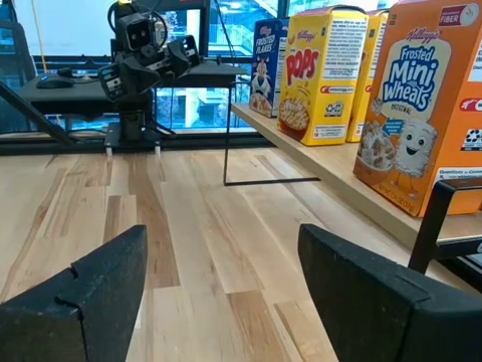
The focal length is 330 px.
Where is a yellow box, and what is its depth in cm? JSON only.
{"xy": [326, 31], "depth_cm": 28.2}
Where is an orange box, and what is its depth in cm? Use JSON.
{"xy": [438, 115], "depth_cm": 17.9}
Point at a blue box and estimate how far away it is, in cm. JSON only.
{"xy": [271, 29], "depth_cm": 42.7}
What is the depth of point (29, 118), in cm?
68.6
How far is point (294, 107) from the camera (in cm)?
34.1
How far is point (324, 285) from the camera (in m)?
0.09
